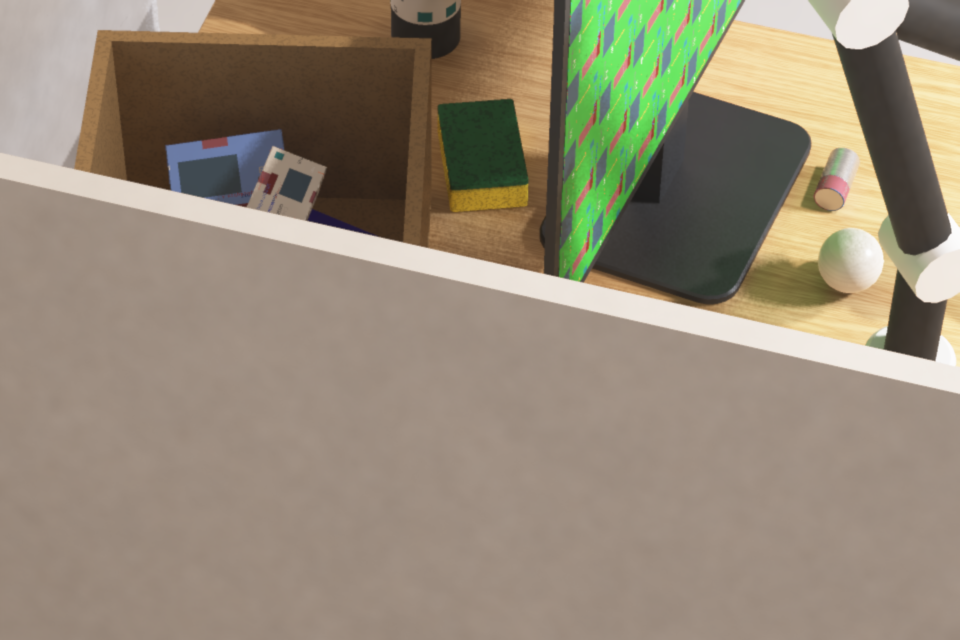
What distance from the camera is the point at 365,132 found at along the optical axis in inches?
92.65

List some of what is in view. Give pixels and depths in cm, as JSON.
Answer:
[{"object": "ball", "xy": [850, 260], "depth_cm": 231.1}, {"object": "sponge", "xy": [482, 155], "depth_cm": 240.4}]

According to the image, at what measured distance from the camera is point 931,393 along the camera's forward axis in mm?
1684

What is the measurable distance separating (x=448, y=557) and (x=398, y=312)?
230 millimetres

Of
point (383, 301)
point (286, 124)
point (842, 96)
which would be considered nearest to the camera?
point (383, 301)

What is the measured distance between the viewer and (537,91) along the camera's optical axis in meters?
2.50

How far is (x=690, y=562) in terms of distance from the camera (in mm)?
1860

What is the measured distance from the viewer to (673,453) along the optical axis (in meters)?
1.79

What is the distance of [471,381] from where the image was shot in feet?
5.89

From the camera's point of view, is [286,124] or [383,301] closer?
[383,301]

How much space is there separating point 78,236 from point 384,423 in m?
0.22

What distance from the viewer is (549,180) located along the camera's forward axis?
80.59 inches

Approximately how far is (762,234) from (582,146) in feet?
1.13

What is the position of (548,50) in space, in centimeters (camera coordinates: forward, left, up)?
(253.6, -5.9, 23.2)

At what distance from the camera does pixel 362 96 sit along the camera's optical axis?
232.4 centimetres

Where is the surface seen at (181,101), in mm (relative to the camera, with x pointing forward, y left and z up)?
(2334, 236, 173)

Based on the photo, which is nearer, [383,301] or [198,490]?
[383,301]

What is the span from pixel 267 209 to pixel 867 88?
0.46 meters
